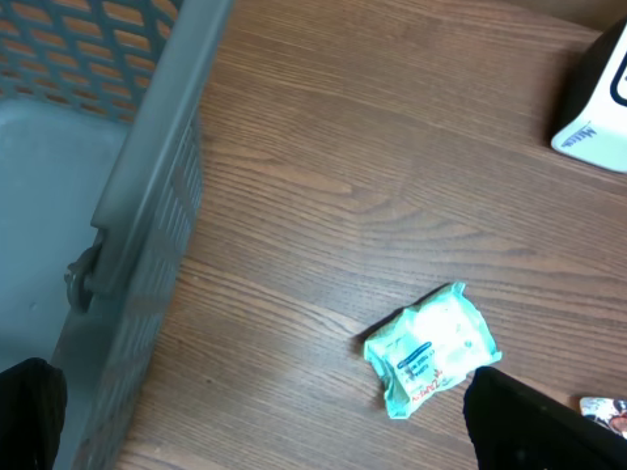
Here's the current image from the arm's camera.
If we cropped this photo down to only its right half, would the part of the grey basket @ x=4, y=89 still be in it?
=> no
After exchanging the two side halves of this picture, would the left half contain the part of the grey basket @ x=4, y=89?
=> no
